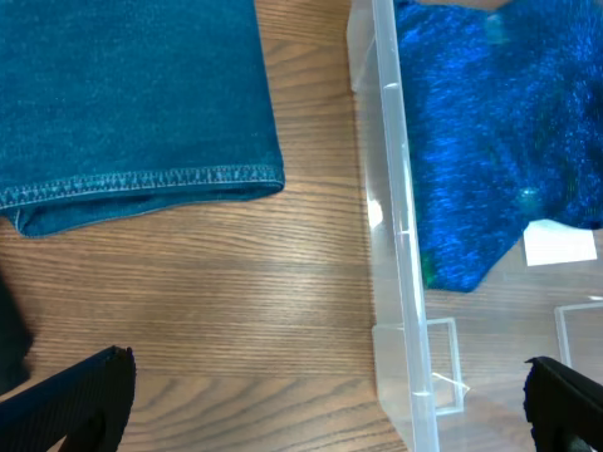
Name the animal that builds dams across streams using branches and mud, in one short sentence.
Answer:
The beaver builds dams from branches and mud.
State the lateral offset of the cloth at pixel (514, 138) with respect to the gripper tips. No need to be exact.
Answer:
Right 15 cm.
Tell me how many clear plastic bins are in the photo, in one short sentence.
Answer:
There is one clear plastic bin.
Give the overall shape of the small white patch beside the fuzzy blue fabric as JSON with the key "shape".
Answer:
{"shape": "rectangle"}
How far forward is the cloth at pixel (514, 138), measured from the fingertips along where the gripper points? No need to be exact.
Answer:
27 cm.
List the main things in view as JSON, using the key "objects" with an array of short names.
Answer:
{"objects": ["folded denim garment", "clear plastic bin", "fuzzy blue fabric", "wood-grain surface", "black gripper fingers", "dark item at the left edge"]}
